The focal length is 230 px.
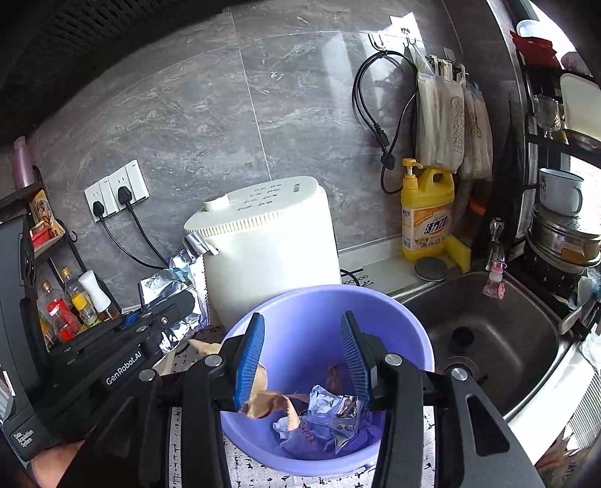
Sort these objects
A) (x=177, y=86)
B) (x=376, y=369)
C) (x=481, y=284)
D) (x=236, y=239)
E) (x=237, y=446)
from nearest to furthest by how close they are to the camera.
1. (x=376, y=369)
2. (x=237, y=446)
3. (x=236, y=239)
4. (x=177, y=86)
5. (x=481, y=284)

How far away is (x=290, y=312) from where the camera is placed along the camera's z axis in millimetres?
259

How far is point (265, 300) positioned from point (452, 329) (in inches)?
18.35

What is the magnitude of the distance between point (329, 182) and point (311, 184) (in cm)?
16.9

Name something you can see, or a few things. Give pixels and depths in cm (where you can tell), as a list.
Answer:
- yellow sponge (460,251): 44.4 cm
- silvery packet (334,413)
- grey marble-look wall (225,112): 36.0 cm
- yellow dish soap bottle (426,214): 44.5 cm
- tan paper scrap (262,402)
- black cord (375,112)

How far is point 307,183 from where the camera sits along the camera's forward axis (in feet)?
1.051

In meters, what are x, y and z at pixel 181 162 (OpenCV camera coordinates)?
(-0.236, -0.188, 0.386)

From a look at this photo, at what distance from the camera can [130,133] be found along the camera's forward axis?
12.86 inches

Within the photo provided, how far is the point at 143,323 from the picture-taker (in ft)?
0.363

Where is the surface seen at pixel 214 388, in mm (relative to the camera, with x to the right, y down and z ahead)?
(-29, 44, 64)

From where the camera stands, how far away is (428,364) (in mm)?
143

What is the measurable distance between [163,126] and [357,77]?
0.403 meters

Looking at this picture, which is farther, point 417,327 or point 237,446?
point 417,327

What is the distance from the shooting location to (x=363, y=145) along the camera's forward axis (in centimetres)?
43.4

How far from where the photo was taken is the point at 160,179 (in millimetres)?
390

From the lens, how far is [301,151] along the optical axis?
424 mm

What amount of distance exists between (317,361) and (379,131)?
0.442 meters

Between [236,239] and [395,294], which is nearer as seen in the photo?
[236,239]
